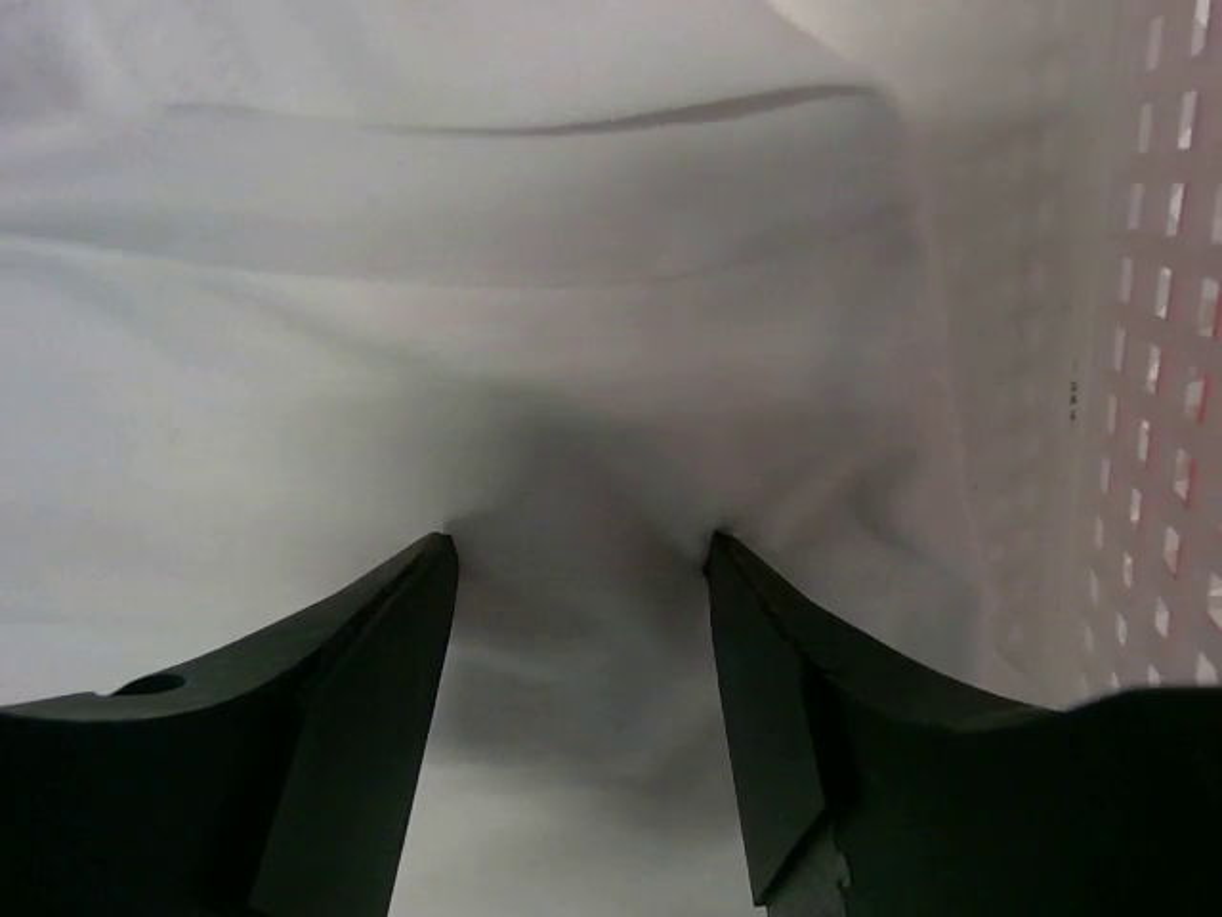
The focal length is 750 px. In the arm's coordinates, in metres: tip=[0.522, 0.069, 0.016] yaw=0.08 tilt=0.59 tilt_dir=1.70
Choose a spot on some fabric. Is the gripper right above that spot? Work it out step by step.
Fabric: pixel (548, 281)
Going straight down, the gripper lands at: (580, 550)
Gap right in the picture ≈ -0.005 m
Gap up in the picture ≈ 0.053 m
Picture right, in the arm's axes = (cos(yaw), sin(yaw)) = (cos(0.08), sin(0.08)) = (0.997, 0.080)
Picture up, in the arm's axes = (-sin(yaw), cos(yaw)) = (-0.080, 0.997)
Move = gap right × picture right + gap up × picture up = -0.005 × (0.997, 0.080) + 0.053 × (-0.080, 0.997) = (-0.009, 0.052) m
New position = tip + move = (0.522, 0.069) + (-0.009, 0.052) = (0.513, 0.121) m
Length of the move = √((-0.009)² + 0.052²) = 0.053 m
Lined up (within 0.02 m)? 0.053 ≥ 0.02, so no
